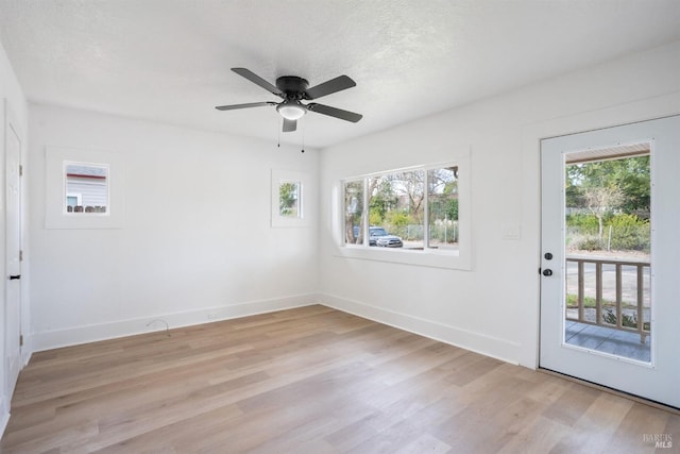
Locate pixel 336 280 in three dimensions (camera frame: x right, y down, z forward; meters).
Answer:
(-0.06, 0.84, 5.54)

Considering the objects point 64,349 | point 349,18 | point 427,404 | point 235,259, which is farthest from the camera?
point 235,259

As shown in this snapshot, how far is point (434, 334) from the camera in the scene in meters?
4.04

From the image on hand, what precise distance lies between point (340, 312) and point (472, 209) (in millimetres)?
2562

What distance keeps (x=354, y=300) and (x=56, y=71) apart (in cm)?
418

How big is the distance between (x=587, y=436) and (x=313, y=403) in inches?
70.6

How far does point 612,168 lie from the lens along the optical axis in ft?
9.02

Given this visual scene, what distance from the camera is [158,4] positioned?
2025mm

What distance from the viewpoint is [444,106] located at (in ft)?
12.3

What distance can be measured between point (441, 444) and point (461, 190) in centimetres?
250

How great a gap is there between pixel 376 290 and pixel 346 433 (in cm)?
268

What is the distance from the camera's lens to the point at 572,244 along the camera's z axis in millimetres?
2971

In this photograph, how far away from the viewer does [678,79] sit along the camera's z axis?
7.98 feet

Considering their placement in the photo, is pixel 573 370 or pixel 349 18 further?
pixel 573 370

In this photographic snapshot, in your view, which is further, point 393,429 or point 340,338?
point 340,338

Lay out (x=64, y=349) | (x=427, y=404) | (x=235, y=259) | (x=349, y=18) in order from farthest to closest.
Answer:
(x=235, y=259) → (x=64, y=349) → (x=427, y=404) → (x=349, y=18)

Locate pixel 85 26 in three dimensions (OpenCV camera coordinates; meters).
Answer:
(-1.63, -1.29, 2.23)

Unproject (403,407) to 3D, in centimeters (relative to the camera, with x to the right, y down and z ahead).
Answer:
(46, 131, 253)

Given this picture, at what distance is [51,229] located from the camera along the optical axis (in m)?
3.73

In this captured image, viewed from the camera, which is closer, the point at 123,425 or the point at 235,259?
the point at 123,425

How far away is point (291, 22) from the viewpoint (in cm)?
220

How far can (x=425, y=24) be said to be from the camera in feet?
7.31

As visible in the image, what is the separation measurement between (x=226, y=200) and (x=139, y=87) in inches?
76.6
